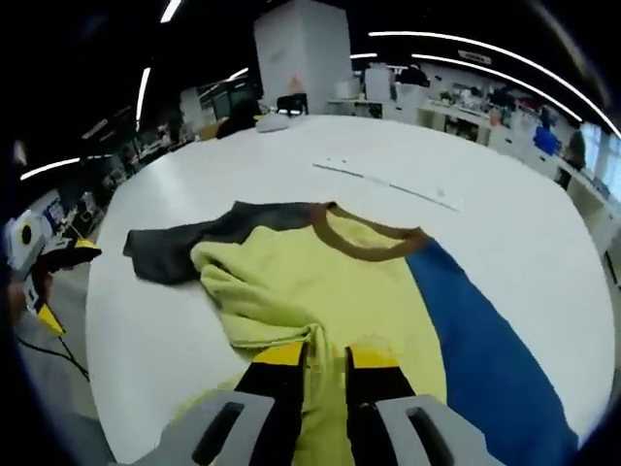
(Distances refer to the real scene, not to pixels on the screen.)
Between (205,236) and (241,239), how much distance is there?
0.194ft

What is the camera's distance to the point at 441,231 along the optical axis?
0.23m

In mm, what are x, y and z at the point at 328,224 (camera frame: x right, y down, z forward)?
(9, -31, 245)

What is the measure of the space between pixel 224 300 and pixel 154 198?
1.766 ft

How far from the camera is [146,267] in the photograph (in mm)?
234

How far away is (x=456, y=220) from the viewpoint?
9.67 inches

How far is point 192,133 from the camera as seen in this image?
376.4cm

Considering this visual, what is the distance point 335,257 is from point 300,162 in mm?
309

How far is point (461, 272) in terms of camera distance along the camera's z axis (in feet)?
0.59

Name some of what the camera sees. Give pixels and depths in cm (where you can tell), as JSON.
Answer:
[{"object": "white table", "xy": [505, 223]}, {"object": "garment", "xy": [330, 282], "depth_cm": 18.8}]

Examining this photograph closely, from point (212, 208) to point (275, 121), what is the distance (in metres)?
0.64

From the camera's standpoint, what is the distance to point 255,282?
0.579 ft

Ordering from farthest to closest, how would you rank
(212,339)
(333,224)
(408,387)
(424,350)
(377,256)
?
1. (333,224)
2. (377,256)
3. (212,339)
4. (424,350)
5. (408,387)

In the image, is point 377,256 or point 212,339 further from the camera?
point 377,256

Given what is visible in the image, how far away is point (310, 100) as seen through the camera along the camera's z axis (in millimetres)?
2323

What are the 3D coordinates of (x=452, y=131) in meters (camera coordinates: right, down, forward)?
(2.666, -2.415, 3.030)

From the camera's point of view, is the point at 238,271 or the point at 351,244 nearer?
the point at 238,271

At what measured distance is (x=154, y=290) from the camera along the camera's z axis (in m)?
0.21
